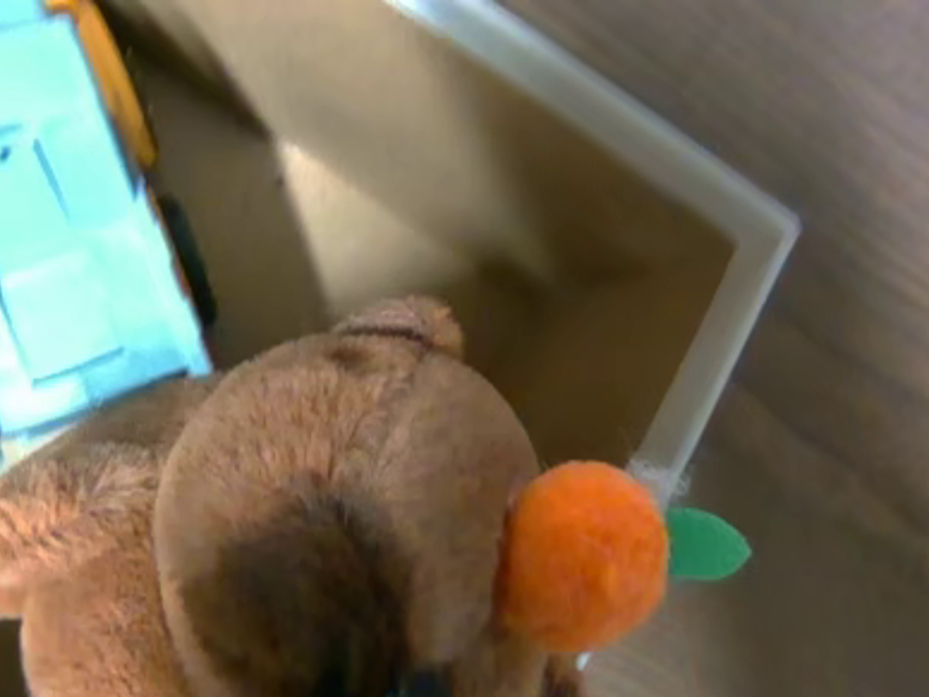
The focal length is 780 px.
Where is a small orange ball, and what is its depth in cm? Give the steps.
Pixel: (585, 537)
Edge pixels: (569, 651), (602, 464)
Apparent size = √((602 − 569)² + (651 − 464)²) = 190 px
Real size ≈ 2.2 cm
Distance = focal length × real size ÷ apparent size = 780 × 2.2 ÷ 190 = 9.0 cm
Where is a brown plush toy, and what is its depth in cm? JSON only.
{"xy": [240, 542], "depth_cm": 8.7}
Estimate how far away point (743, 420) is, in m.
0.245
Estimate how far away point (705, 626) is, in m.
0.244
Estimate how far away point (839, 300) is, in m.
0.251
